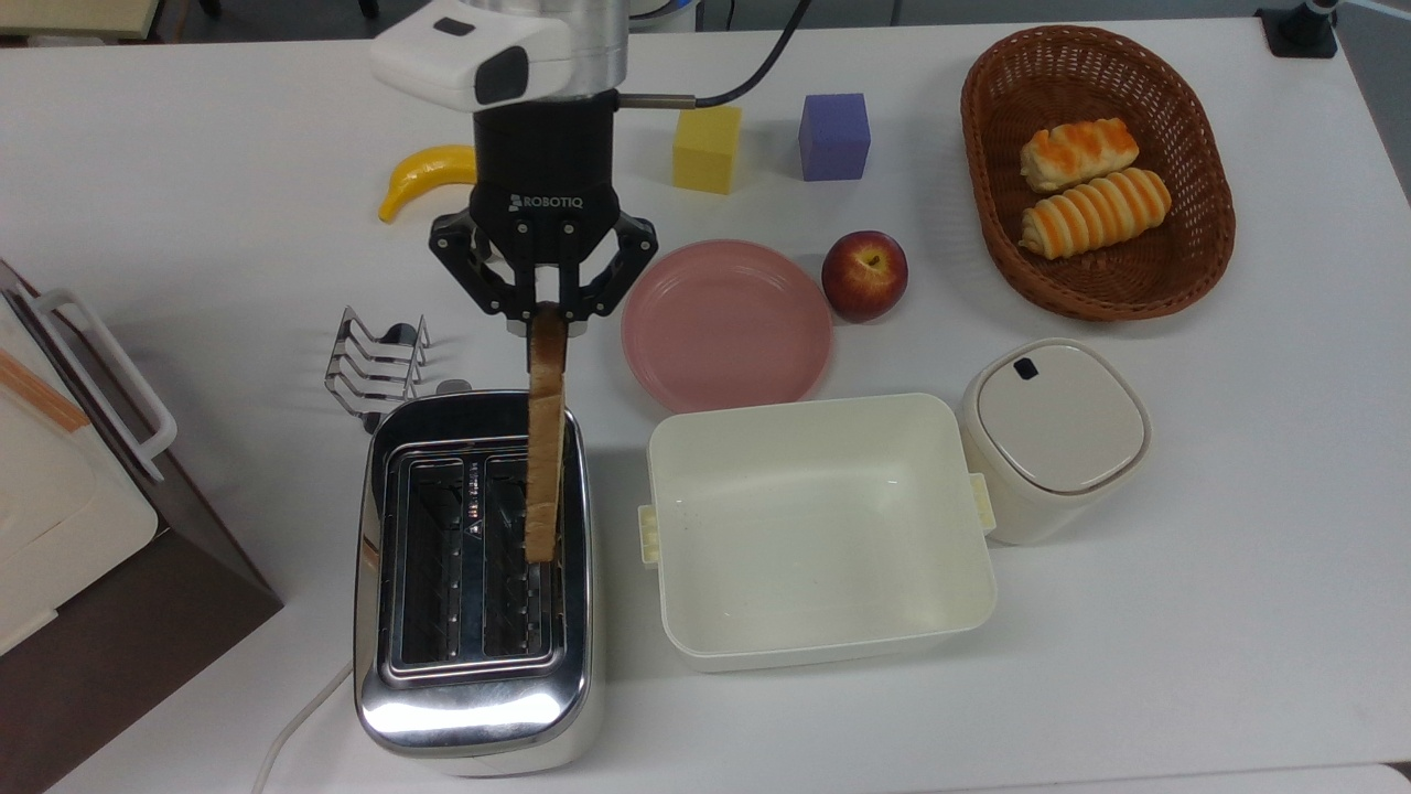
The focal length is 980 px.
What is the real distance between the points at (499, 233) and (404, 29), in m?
0.125
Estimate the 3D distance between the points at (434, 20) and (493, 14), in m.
0.029
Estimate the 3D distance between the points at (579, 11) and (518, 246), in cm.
13.8
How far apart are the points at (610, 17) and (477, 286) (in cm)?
17.2
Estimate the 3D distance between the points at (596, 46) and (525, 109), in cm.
4.9
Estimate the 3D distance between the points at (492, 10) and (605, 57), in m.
0.058
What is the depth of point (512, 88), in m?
0.455
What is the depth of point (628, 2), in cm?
48.4
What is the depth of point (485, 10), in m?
0.456
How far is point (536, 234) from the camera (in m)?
0.552
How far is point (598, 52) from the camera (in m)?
0.477
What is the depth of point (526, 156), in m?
0.501
